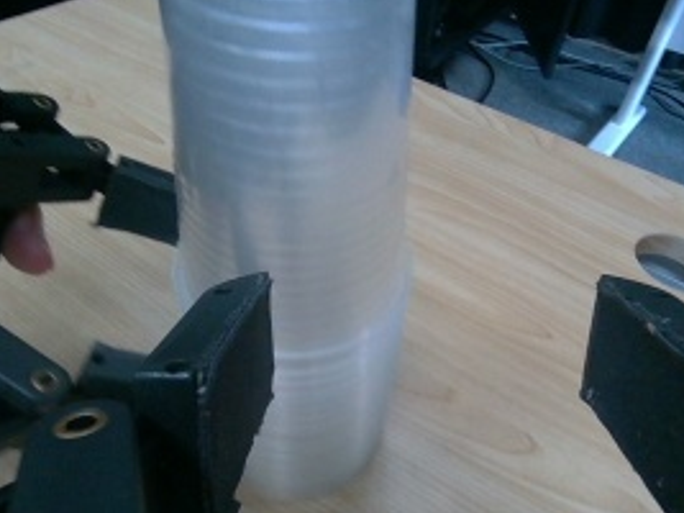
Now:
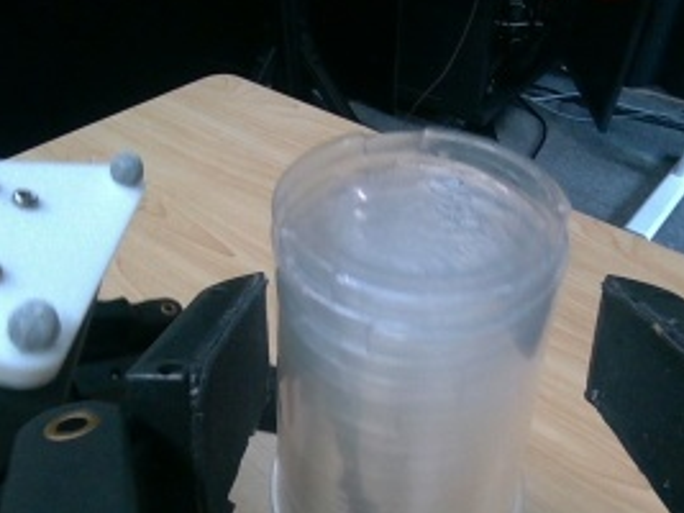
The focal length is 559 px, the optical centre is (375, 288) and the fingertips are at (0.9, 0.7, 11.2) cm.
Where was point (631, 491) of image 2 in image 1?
[536, 341]
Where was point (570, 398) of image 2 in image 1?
[489, 269]
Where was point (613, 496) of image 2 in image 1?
[519, 344]
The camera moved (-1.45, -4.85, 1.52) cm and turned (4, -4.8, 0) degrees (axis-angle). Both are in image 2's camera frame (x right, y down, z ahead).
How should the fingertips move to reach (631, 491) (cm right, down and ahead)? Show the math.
In image 1: (536, 341)
Lens distortion: small
With the camera's turn undone = (536, 341) rotated by (-4, 4.8, 0) degrees = (590, 383)
Shift in y = 383 - 491 = -108 px
Pixels from centre = 383 - 288 = 95 px
Depth = (focal length · move down - pixels from centre · move ahead) / shift = (559 · (-4.85) - 95 · 1.52) / (-108) = (-2711.15 - 144.4) / (-108) = -2855.55 / (-108) = 26.4 cm
Right of the camera = (x - centre x) · depth / focal length = (631 - 375) · 26.4 / 559 = 12.1 cm
Down from the camera = (y - centre y) · depth / focal length = (491 - 288) · 26.4 / 559 = 9.6 cm
From the fingertips = (right, down, depth) - fingertips = (12.1, 9.6, 26.4) - (0.9, 0.7, 11.2) = (11.2, 8.9, 15.2) cm
Would the fingertips close on that exact spot? no
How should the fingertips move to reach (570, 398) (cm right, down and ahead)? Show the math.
In image 1: (489, 269)
Lens distortion: small
With the camera's turn undone = (489, 269) rotated by (-4, 4.8, 0) degrees = (539, 308)
Shift in y = 308 - 398 = -90 px
Pixels from centre = 308 - 288 = 20 px
Depth = (focal length · move down - pixels from centre · move ahead) / shift = (559 · (-4.85) - 20 · 1.52) / (-90) = (-2711.15 - 30.4) / (-90) = -2741.55 / (-90) = 30.5 cm
Right of the camera = (x - centre x) · depth / focal length = (570 - 375) · 30.5 / 559 = 10.6 cm
Down from the camera = (y - centre y) · depth / focal length = (398 - 288) · 30.5 / 559 = 6.0 cm
From the fingertips = (right, down, depth) - fingertips = (10.6, 6.0, 30.5) - (0.9, 0.7, 11.2) = (9.7, 5.3, 19.3) cm
Would the fingertips close on that exact spot? no
